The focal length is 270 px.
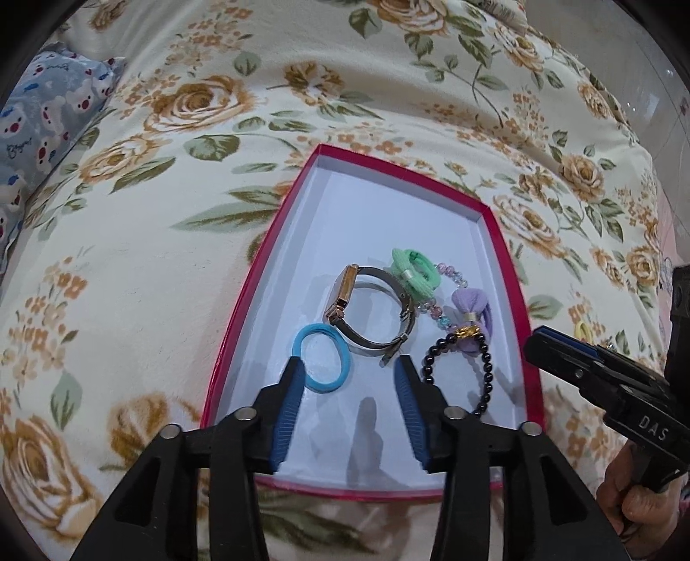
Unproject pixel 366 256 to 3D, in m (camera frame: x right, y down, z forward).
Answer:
(0.013, -0.031, 0.210)

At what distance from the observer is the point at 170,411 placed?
11.5 cm

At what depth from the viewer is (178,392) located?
12.2 centimetres

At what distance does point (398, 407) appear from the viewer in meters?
0.15

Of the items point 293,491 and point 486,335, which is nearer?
point 293,491

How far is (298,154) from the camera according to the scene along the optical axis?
0.936 feet

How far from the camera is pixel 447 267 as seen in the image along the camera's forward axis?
0.740ft

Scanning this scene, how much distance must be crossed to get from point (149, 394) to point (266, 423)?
0.10 m

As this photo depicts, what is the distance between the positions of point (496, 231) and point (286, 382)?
265 mm

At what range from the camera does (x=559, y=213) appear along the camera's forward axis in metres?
0.39

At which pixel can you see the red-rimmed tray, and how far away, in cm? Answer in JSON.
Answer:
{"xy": [513, 276], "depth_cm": 21.7}

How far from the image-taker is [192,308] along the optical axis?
15.1 centimetres

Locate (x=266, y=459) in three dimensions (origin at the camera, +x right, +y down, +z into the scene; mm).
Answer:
(-24, 47, 63)

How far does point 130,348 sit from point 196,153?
256mm

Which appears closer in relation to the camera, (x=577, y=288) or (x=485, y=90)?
(x=577, y=288)

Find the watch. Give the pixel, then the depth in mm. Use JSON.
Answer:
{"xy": [367, 310], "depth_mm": 184}

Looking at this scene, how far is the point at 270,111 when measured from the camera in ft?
1.04

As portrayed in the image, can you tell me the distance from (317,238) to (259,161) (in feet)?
0.49

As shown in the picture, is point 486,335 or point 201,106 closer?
point 486,335
